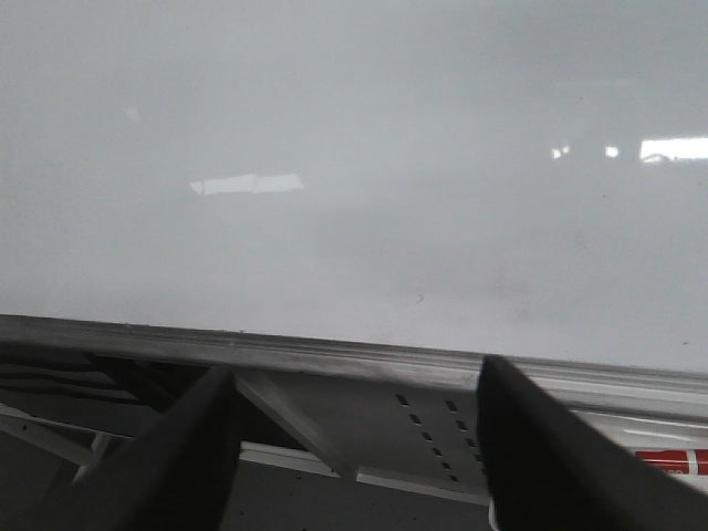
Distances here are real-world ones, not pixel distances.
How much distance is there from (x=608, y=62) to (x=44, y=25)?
286 mm

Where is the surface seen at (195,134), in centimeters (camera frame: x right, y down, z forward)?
(-8.3, -6.1, 27.7)

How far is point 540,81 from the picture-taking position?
207 millimetres

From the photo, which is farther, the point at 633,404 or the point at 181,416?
the point at 633,404

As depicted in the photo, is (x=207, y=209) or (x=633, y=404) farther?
(x=207, y=209)

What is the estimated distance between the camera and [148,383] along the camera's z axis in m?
0.580

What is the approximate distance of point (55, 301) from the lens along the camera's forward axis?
13.92 inches

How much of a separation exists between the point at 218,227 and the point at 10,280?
182mm

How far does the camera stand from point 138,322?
0.328 m

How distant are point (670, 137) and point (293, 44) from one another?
0.515ft

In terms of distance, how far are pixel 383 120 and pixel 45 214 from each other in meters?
0.229

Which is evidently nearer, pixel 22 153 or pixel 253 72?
pixel 253 72

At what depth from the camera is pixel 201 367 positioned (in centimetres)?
30.8

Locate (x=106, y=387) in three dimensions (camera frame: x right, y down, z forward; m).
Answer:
(-0.266, 0.141, 0.577)

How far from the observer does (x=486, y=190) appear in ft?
0.740

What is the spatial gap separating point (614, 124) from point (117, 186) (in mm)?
253

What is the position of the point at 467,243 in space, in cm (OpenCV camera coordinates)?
(4.7, -0.4, 23.4)

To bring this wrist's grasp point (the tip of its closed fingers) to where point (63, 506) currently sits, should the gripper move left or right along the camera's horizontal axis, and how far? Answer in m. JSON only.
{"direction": "left", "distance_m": 0.037}

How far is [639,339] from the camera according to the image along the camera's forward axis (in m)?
0.216

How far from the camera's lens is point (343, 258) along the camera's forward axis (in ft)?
0.855

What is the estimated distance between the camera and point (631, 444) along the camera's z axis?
1.106 ft

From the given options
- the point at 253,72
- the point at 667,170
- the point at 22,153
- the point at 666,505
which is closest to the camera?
the point at 666,505

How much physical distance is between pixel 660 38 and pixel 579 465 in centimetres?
17.2

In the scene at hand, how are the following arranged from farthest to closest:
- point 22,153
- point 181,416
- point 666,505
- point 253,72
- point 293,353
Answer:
point 22,153 → point 293,353 → point 253,72 → point 181,416 → point 666,505

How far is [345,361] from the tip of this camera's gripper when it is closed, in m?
0.155

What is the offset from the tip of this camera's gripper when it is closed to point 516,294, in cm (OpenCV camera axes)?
(6.6, -1.4, 11.4)

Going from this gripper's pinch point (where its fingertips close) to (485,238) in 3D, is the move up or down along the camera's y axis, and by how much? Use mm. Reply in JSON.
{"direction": "up", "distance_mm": 39}
